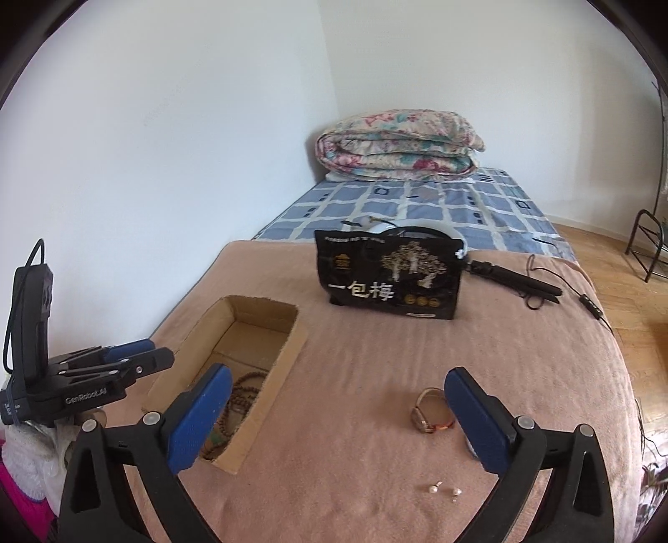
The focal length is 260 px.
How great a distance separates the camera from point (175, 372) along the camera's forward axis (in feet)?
1.103

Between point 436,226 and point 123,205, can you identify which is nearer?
point 123,205

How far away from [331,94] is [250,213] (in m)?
1.025

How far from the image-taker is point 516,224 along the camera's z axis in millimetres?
656

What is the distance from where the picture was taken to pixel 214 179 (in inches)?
24.05

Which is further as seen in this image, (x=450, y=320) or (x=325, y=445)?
(x=450, y=320)

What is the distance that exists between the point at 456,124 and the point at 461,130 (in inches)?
1.20

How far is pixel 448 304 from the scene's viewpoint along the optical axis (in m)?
0.375

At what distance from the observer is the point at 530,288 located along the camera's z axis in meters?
0.400

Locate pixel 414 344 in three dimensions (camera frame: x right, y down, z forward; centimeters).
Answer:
(12.2, 8.3, 37.7)

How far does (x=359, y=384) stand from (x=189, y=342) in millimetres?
279

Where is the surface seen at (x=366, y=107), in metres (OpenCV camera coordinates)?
(0.186, -1.100, 1.252)

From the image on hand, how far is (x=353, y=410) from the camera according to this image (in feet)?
1.014

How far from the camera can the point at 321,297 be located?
49.7 cm

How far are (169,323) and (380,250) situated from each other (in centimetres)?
48.0

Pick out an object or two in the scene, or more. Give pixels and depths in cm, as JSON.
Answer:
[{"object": "cardboard box", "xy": [288, 350], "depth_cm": 34.6}, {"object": "bed", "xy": [375, 355], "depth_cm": 37.3}, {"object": "black bag", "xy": [392, 275], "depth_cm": 39.8}, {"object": "watch", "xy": [430, 414], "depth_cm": 28.2}]

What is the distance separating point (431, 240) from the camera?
341 millimetres
